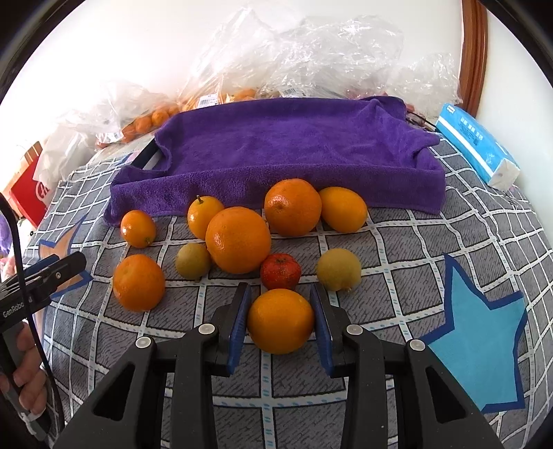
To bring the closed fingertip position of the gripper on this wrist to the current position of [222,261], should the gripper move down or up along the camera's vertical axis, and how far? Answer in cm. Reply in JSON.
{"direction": "up", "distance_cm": 2.1}

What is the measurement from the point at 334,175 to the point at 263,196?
57 mm

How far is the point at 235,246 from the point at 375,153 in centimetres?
20.2

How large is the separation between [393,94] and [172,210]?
1.457ft

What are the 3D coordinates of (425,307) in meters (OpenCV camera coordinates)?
(0.097, 0.048, 0.113)

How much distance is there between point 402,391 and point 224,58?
0.486m

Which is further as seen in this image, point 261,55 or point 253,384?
point 261,55

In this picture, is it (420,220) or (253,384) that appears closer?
(253,384)

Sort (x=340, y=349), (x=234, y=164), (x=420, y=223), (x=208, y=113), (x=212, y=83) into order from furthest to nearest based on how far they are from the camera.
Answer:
(x=212, y=83) > (x=208, y=113) > (x=234, y=164) > (x=420, y=223) > (x=340, y=349)

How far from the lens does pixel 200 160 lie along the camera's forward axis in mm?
230

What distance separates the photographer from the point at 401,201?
16.3 cm

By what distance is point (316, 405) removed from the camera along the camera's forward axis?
8.1 centimetres

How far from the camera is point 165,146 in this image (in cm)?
23.7

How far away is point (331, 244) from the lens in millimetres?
150

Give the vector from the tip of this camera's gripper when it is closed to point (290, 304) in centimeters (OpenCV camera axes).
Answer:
(0.3, -0.5, -3.6)

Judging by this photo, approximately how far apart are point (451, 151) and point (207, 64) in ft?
1.494

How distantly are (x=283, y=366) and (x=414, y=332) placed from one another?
0.082 metres

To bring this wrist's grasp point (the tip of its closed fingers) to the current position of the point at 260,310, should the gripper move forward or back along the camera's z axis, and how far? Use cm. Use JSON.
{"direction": "back", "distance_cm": 3.6}

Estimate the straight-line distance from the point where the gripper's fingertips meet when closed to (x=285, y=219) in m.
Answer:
0.049

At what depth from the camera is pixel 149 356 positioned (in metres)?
0.055

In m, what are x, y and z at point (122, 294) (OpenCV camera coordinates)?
(-0.101, 0.037, 0.104)

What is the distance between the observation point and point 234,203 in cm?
16.8

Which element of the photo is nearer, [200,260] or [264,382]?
[264,382]

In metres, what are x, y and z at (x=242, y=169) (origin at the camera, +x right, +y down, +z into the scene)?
(-0.029, -0.050, 0.154)

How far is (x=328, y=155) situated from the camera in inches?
8.57

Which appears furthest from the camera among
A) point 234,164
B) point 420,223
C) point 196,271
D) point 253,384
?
point 234,164

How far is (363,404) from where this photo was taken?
0.041m
